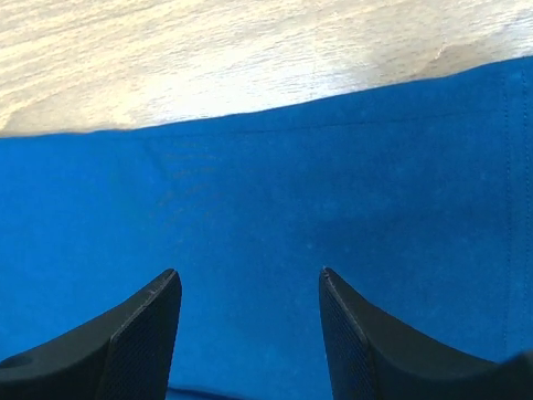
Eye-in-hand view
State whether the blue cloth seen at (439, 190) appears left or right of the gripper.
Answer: right
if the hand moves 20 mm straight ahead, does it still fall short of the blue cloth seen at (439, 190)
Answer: Yep
